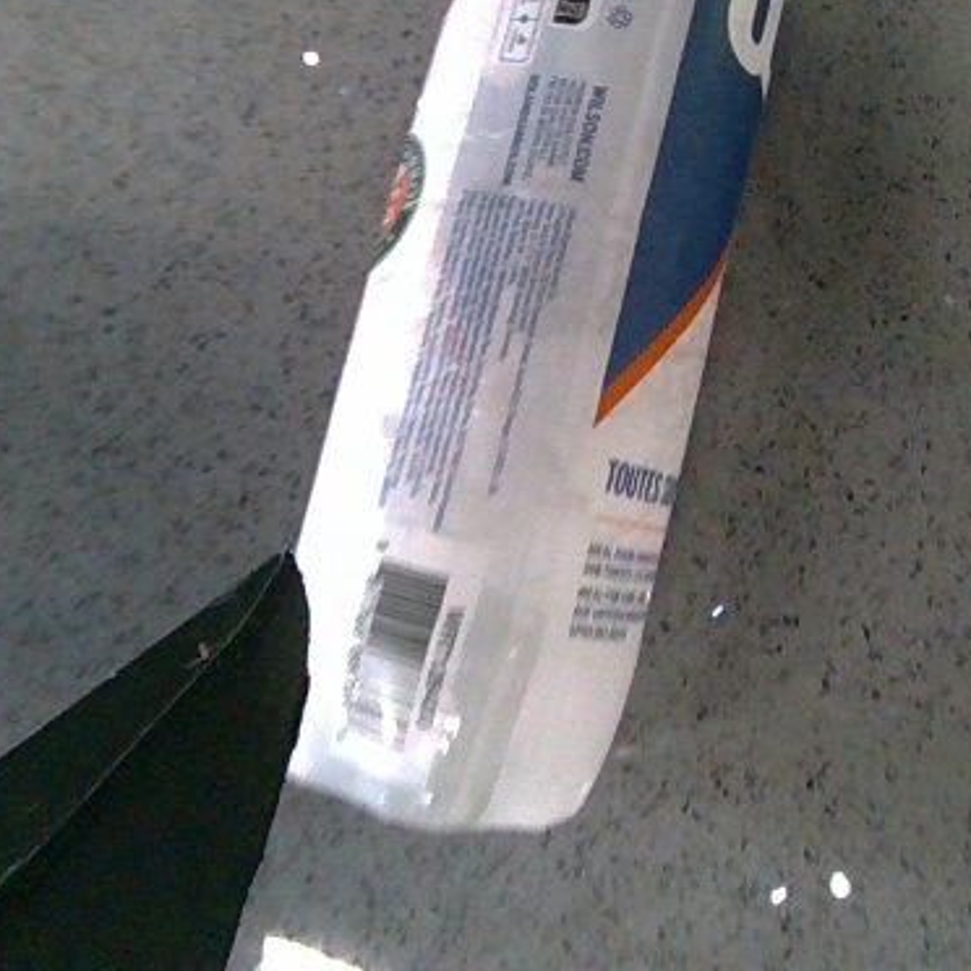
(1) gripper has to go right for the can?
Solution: no
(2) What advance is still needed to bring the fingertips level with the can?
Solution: 9.8 cm
